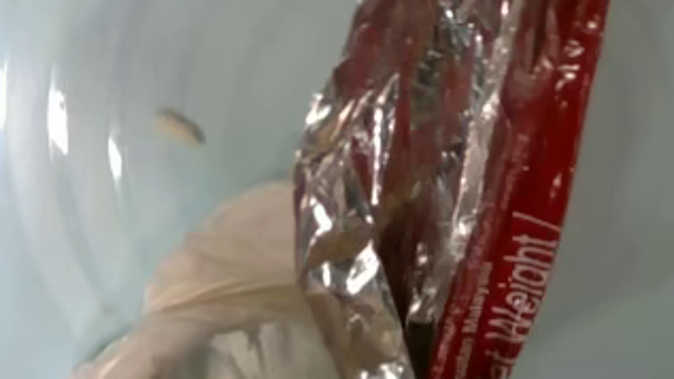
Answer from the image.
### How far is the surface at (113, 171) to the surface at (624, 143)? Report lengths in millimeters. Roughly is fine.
69 millimeters

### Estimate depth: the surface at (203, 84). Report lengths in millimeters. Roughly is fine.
94 millimeters

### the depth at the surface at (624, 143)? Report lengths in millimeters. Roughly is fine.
89 millimeters

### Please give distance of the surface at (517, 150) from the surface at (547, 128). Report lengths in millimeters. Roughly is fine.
5 millimeters

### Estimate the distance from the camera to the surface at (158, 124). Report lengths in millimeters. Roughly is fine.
95 millimeters

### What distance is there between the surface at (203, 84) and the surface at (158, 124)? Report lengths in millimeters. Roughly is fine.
8 millimeters

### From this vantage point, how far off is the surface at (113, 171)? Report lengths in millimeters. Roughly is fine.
97 millimeters

